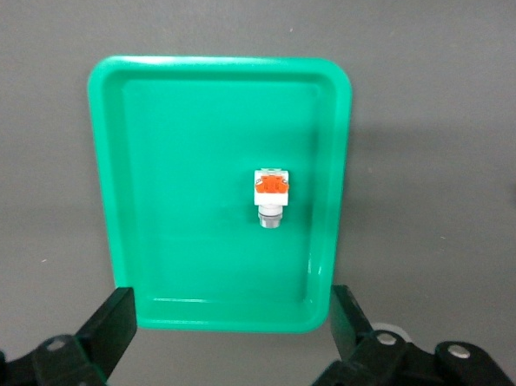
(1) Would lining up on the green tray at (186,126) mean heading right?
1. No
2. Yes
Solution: 1
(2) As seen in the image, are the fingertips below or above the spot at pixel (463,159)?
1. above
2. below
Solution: 2
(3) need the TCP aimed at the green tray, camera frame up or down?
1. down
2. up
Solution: 2
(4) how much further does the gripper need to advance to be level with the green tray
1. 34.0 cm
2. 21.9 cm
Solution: 2
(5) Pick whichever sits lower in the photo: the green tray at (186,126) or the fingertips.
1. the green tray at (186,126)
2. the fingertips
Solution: 2
